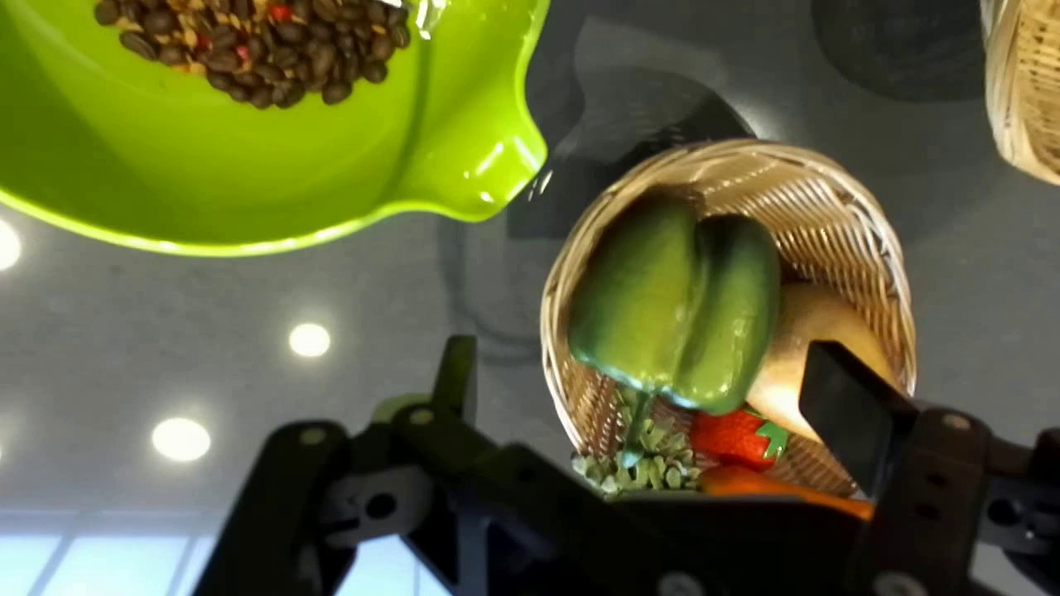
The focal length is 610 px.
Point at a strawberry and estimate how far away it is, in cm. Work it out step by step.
Pixel: (738, 437)
Edges: (692, 427), (785, 446)
Size in pixels = sqrt((785 - 692)^2 + (446 - 427)^2) = 95 px
Actual size: about 4.7 cm
Distance from the camera = focal length * actual size / size in pixels = 610 * 4.7 / 95 = 30.2 cm
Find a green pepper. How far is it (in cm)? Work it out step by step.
Pixel: (675, 303)
Edges: (583, 276), (772, 328)
Size in pixels = sqrt((772 - 583)^2 + (328 - 276)^2) = 196 px
Actual size: about 7.5 cm
Distance from the camera = focal length * actual size / size in pixels = 610 * 7.5 / 196 = 23.3 cm
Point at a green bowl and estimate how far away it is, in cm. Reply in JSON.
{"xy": [167, 170], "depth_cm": 20.6}
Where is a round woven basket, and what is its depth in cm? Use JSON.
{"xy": [774, 183], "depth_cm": 24.6}
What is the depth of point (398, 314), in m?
0.302
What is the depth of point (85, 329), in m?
0.283
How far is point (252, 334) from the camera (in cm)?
29.6
